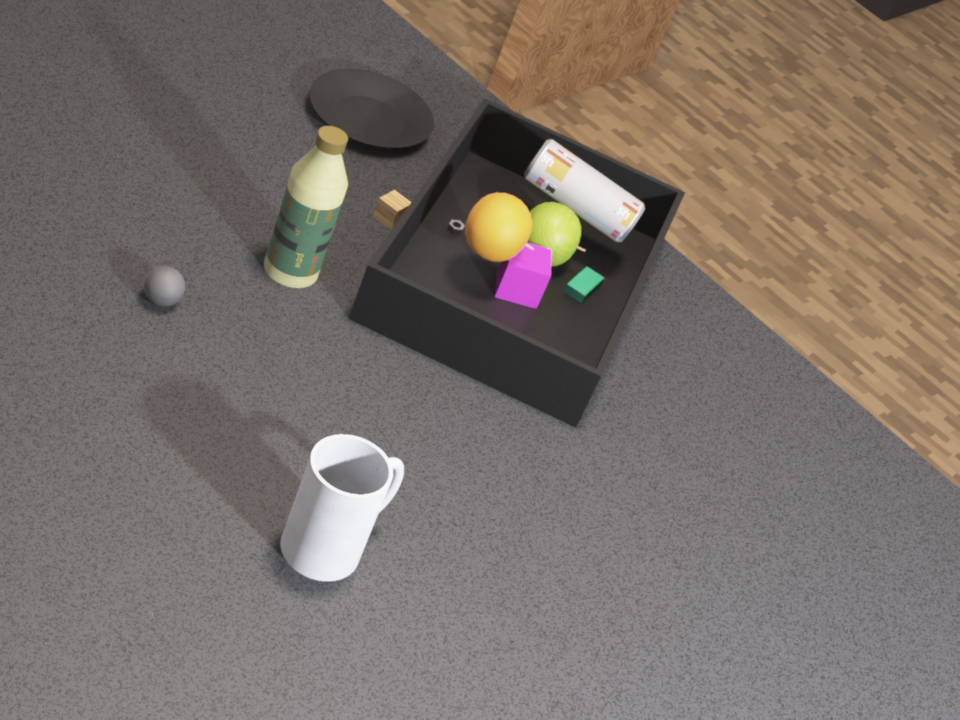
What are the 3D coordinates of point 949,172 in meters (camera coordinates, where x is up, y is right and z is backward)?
(0.429, 1.074, -4.027)

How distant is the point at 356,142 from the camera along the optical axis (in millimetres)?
2050

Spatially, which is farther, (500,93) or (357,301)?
(500,93)

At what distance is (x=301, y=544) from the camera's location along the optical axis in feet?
5.026

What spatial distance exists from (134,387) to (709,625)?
585mm

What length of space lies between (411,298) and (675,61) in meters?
2.371

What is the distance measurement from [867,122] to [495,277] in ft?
7.736

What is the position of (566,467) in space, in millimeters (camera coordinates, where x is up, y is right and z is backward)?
(-107, 86, -1757)

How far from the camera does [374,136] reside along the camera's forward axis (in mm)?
2063

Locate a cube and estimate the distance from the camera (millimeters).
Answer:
(390, 208), 1937 millimeters

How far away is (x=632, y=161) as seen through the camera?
364.7 cm

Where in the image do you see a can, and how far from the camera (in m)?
(584,191), 1.949 m

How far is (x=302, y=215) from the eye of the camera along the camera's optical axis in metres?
1.766

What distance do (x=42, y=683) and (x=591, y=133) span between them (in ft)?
8.106

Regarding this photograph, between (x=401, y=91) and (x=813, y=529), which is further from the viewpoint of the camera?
(x=401, y=91)

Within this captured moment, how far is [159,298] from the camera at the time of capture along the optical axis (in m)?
1.722

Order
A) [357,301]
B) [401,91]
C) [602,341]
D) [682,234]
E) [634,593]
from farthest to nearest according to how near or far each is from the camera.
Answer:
[682,234] → [401,91] → [602,341] → [357,301] → [634,593]

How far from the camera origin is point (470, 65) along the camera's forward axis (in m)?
3.723

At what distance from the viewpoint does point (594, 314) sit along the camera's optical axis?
194.7cm
